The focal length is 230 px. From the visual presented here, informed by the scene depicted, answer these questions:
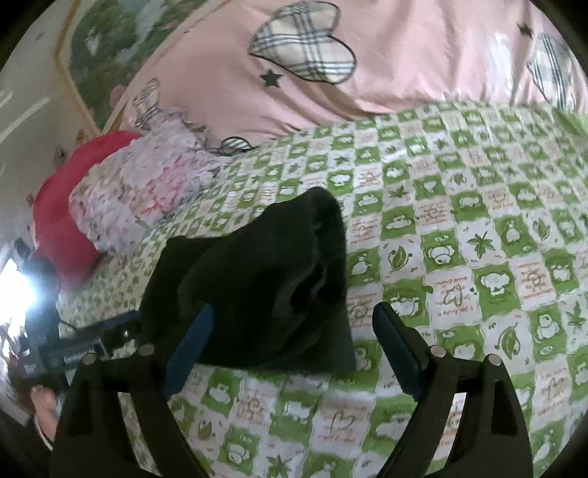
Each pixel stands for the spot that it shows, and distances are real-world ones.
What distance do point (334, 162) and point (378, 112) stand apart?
15.0 centimetres

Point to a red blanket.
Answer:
(66, 205)

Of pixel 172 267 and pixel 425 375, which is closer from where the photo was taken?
pixel 425 375

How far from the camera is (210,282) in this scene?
0.18m

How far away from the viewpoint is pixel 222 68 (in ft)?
1.17

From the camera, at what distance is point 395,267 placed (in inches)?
7.45

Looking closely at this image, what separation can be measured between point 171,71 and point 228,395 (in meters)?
0.67

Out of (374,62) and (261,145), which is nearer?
(374,62)

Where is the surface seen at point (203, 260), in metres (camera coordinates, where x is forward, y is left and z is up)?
(0.199, 0.082, -0.016)

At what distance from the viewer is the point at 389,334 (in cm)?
8.8

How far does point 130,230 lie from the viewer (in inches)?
18.21

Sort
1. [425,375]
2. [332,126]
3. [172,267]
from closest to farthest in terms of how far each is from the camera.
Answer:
[425,375] → [172,267] → [332,126]

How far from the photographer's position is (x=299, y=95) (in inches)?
14.56

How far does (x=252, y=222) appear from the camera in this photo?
17.8cm

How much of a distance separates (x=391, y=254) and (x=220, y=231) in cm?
26.2

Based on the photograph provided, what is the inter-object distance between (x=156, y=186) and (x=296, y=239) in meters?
0.48

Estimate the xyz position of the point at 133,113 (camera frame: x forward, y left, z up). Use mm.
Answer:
(517, 522, 428)

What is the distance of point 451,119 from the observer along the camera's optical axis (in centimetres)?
26.6
